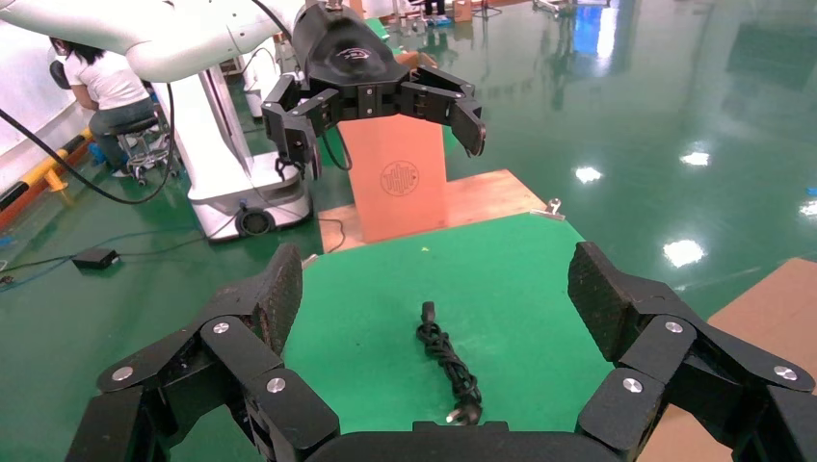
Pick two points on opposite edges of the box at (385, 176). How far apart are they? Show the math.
Physical span ≈ 35.8 cm
Endpoints: (351, 183), (444, 164)
Span in the image = √((444 - 351)² + (183 - 164)²) = 95 px
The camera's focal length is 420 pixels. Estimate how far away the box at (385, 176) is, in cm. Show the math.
Depth = focal length × physical span / span in the image = 420 × 35.8 / 95 = 158.3 cm
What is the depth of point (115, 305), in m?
1.79
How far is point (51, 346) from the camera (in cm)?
161.6
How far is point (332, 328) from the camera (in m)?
0.69
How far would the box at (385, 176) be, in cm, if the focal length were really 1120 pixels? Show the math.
Depth = focal length × physical span / span in the image = 1120 × 35.8 / 95 = 422.1 cm
